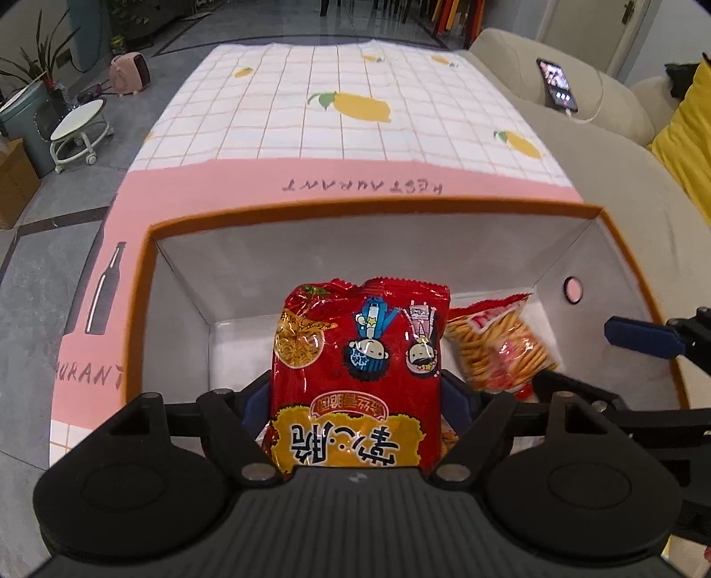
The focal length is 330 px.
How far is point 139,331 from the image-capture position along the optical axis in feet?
0.403

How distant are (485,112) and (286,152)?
1.120ft

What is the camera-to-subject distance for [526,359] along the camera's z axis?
195 mm

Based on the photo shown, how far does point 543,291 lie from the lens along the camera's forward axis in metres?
0.265

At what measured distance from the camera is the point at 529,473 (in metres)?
0.054

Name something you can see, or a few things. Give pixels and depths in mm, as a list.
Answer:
- orange-rimmed white box (369, 209): 161 mm

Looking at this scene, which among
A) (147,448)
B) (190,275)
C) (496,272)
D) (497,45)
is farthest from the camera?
(497,45)

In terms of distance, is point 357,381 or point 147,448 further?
point 357,381

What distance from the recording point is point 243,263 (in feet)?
0.591

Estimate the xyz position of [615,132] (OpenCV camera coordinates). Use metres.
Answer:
(0.674, -0.432, 0.586)

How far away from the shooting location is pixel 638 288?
0.164 meters

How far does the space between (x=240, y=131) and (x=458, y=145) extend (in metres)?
0.282

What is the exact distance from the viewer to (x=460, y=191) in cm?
34.1

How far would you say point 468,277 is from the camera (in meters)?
0.243

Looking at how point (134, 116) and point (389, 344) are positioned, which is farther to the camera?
point (134, 116)

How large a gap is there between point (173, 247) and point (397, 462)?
14.9 cm

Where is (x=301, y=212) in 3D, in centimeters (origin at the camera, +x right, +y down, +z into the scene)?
(-2.7, -4.1, 15.5)
